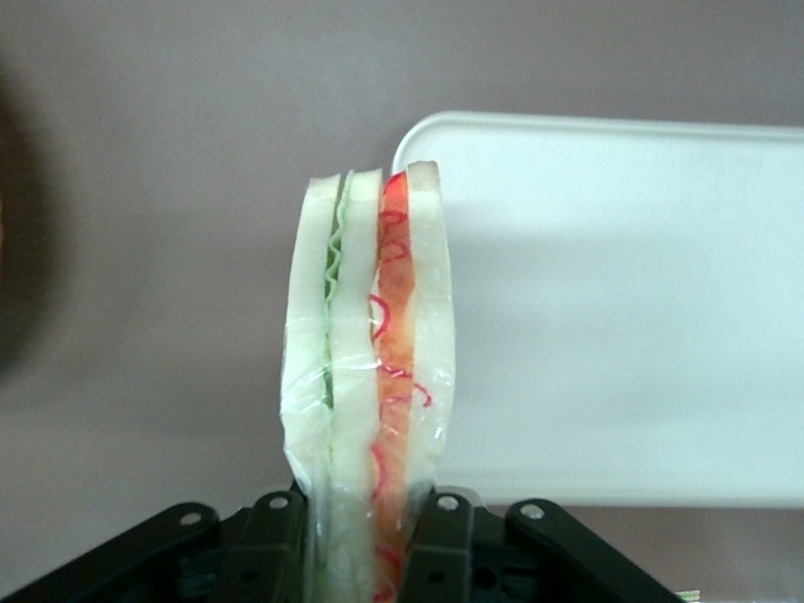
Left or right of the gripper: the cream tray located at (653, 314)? Right
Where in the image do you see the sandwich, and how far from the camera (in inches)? (368, 377), 5 inches
